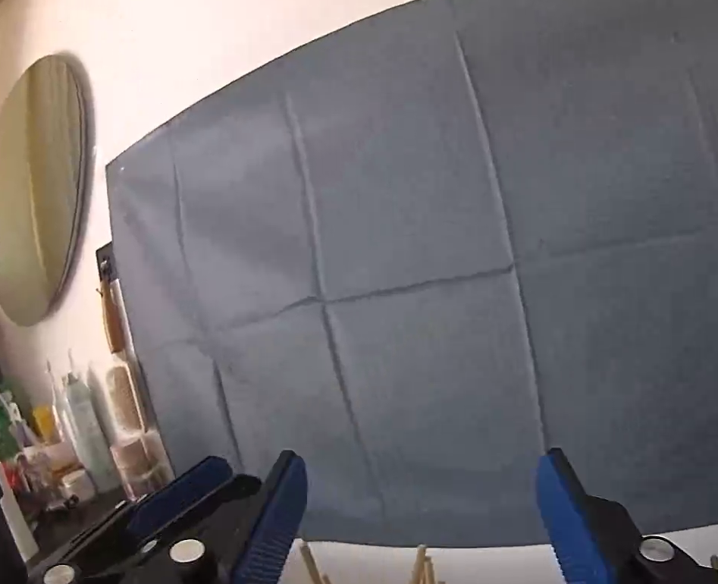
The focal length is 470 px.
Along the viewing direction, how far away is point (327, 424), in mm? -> Roughly 524 millimetres
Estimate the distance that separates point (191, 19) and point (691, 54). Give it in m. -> Roughly 0.632 metres
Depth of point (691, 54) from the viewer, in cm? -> Roughly 31.3 centimetres
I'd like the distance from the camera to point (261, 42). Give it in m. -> Roughly 0.520 metres
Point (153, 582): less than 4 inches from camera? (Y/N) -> Y
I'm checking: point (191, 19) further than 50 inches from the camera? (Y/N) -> N
